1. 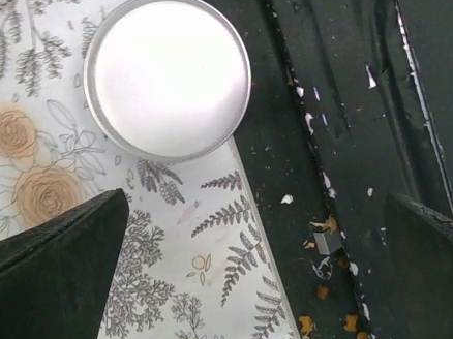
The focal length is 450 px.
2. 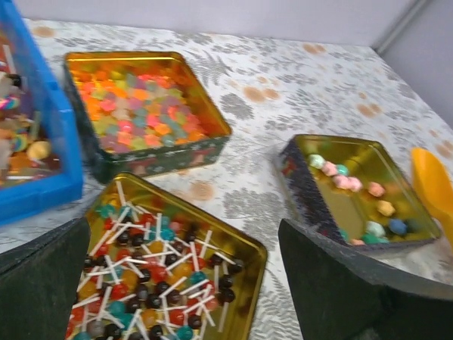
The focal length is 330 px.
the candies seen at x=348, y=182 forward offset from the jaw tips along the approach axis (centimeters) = 23.1
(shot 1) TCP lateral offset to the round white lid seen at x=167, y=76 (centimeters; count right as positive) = -4.5
